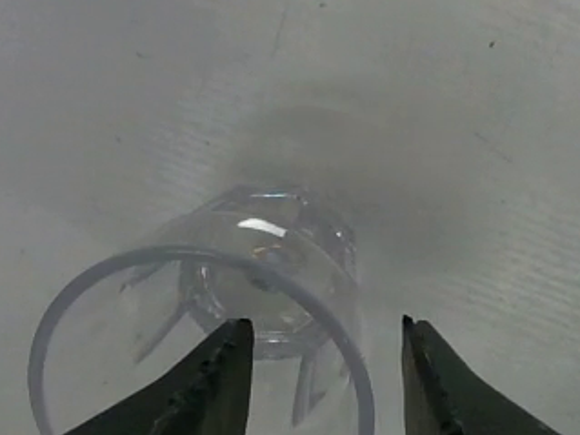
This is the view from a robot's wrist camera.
From the camera, how far is the spot at column 430, row 99, in centimetres? Answer in JSON. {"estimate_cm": 17.0}
Along the viewing direction, how far away is the spot at column 511, row 142, in centimetres? Answer in JSON. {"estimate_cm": 16.9}
How far does the spot at column 257, row 190 lie from the point of view of this shot, in centimetres? Answer in JSON. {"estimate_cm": 18.5}
